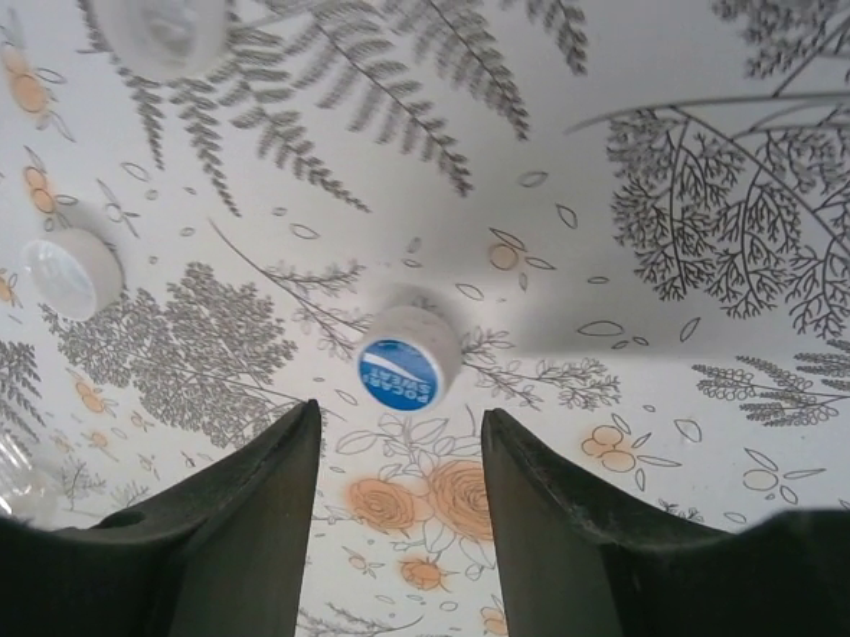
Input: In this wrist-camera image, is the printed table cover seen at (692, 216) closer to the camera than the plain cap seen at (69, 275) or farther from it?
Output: Closer.
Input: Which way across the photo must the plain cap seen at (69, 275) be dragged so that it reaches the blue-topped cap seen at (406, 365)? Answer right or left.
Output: Right.
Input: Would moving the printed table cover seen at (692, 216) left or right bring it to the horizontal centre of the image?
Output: Left.
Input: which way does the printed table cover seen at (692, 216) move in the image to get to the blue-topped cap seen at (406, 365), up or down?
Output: Down.
